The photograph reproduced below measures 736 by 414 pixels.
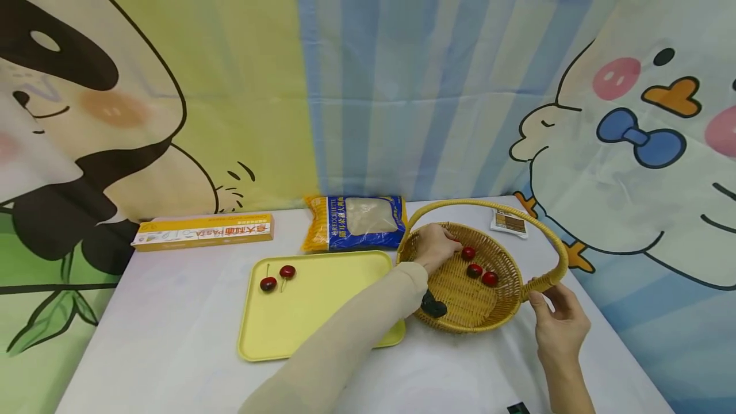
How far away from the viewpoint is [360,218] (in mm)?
651

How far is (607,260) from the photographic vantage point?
615 mm

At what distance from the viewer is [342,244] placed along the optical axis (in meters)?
0.61

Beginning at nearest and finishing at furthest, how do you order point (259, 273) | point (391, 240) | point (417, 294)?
point (417, 294)
point (259, 273)
point (391, 240)

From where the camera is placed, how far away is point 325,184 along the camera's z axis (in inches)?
26.46

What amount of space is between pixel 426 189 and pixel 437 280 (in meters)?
0.28

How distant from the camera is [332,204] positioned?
664mm

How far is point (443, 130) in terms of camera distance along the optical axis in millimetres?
604

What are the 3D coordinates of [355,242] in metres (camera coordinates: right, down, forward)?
(-0.036, 0.088, 0.616)

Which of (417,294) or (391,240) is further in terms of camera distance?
(391,240)

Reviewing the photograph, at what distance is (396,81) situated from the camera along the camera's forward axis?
487mm

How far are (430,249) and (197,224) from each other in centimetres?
51.9

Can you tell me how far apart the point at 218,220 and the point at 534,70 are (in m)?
0.76

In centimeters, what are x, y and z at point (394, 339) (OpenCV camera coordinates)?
(4.2, 26.2, 48.2)

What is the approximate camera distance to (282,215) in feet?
2.30

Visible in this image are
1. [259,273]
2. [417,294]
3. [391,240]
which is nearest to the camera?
[417,294]

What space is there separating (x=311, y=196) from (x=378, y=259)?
255 millimetres

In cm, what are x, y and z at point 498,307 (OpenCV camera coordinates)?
(26.1, 22.7, 55.1)

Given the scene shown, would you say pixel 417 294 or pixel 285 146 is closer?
pixel 417 294

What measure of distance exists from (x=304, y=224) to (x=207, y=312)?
0.28 meters

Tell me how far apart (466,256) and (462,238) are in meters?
0.05

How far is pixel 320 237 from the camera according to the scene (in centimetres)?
60.5

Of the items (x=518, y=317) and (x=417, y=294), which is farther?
(x=518, y=317)
